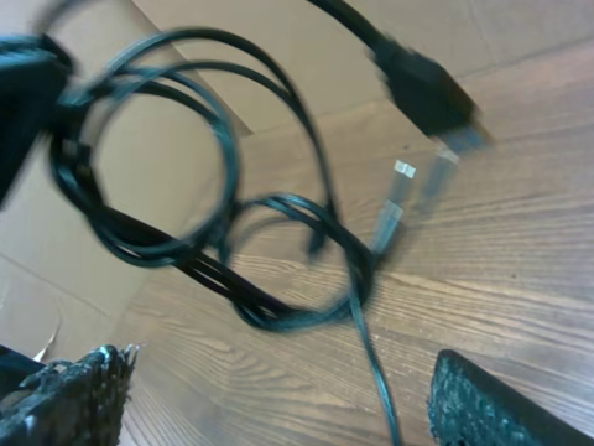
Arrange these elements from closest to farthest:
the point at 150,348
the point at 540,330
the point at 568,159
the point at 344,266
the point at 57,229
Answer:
the point at 540,330 → the point at 568,159 → the point at 344,266 → the point at 150,348 → the point at 57,229

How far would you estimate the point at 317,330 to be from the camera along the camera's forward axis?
0.54 m

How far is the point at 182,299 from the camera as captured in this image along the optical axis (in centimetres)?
81.9

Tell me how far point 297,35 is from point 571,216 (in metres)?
0.57

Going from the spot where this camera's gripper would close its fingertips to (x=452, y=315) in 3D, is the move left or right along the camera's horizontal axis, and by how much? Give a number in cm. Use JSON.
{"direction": "right", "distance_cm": 16.6}

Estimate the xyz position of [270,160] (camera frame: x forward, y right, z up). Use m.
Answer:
(0.948, -0.063, 0.148)

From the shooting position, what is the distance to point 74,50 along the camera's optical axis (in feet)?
2.89

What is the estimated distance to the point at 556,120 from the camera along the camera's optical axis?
49.0cm

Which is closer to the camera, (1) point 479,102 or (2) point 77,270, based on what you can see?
(1) point 479,102

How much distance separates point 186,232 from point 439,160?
658 mm

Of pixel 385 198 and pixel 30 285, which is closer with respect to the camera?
pixel 385 198

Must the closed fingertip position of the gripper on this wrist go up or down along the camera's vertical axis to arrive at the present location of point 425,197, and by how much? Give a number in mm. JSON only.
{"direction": "up", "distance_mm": 69}

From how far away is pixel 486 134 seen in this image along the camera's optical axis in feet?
1.80

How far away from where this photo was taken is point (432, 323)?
1.424ft

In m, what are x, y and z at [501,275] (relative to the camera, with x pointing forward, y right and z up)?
(0.417, 0.210, -0.054)

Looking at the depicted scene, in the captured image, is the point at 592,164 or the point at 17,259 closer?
the point at 592,164

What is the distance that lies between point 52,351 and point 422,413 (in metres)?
0.81

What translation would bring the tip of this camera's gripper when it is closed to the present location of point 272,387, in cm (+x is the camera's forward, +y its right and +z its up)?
(43.0, -2.9, -18.0)

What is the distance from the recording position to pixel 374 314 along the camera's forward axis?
491 mm

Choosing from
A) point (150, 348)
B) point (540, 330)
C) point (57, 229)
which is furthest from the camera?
point (57, 229)

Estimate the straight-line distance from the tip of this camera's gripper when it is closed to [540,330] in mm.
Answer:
353

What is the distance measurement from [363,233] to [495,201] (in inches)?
7.17

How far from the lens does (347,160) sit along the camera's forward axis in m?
0.73

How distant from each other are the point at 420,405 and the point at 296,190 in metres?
0.48

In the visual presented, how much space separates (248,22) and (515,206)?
61.6cm

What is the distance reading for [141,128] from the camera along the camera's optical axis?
989 millimetres

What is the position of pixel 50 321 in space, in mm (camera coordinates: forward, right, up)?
(853, -538, -214)
